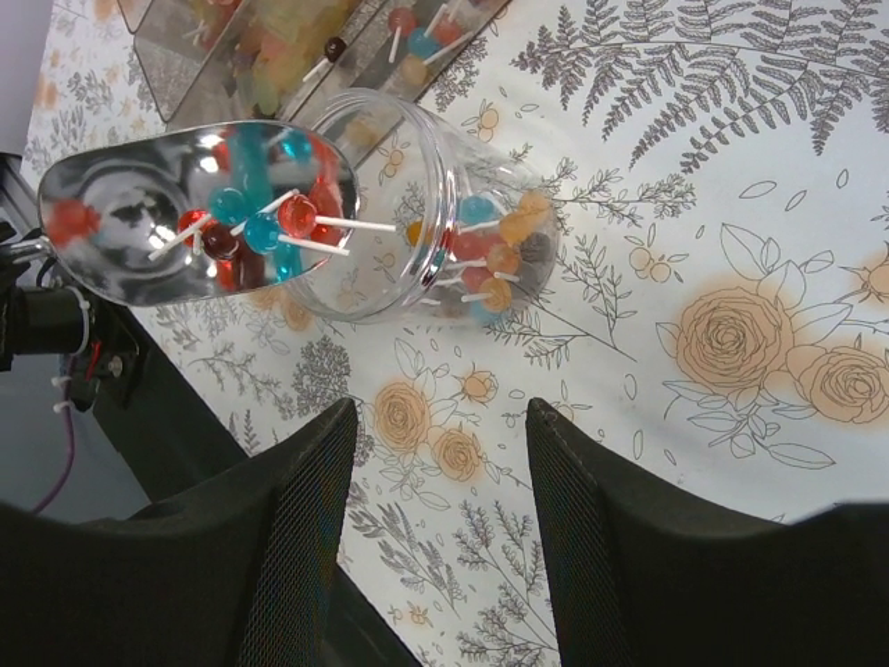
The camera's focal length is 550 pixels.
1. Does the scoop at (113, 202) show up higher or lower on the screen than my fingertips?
Higher.
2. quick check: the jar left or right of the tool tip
Right.
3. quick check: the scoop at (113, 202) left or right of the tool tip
Left.
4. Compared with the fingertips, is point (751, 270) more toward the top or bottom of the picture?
Top.
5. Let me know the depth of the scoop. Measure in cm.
About 19.5 cm.
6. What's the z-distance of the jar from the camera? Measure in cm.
About 25.3 cm.
